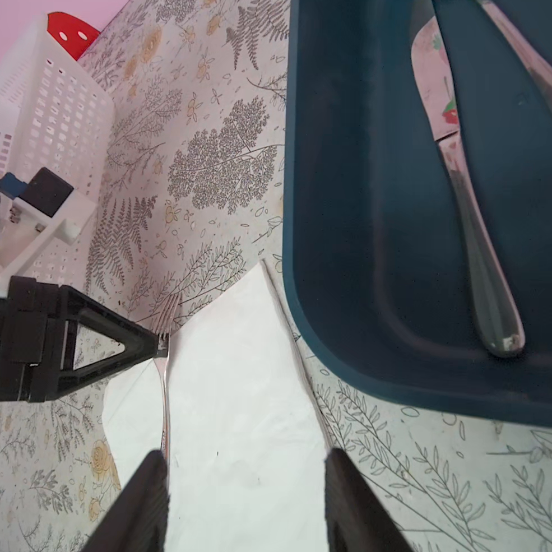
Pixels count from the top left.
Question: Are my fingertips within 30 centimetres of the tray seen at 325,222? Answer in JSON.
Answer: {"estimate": true}

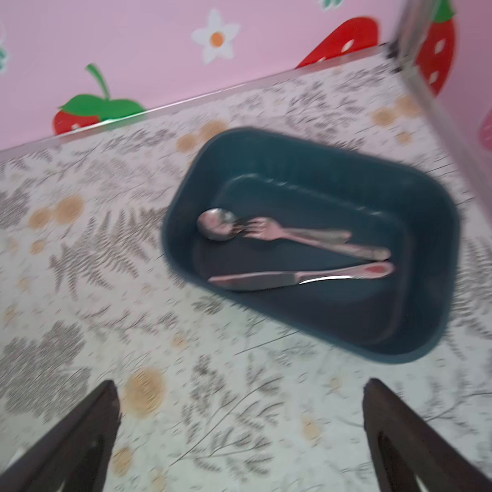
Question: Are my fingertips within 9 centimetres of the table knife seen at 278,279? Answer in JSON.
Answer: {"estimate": false}

